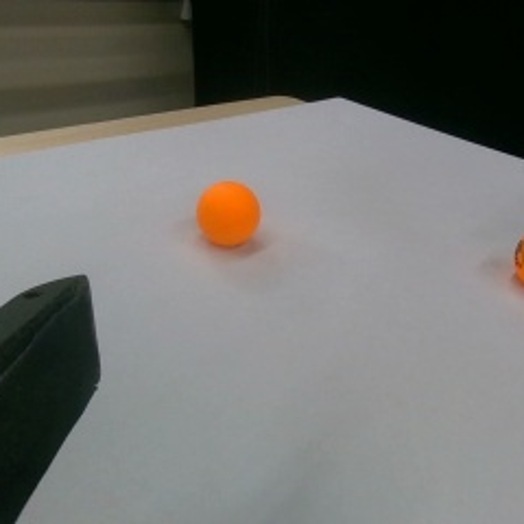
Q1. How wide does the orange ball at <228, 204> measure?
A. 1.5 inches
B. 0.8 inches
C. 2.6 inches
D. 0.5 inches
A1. A

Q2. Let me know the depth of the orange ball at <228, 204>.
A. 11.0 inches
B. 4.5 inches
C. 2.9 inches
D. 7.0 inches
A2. A

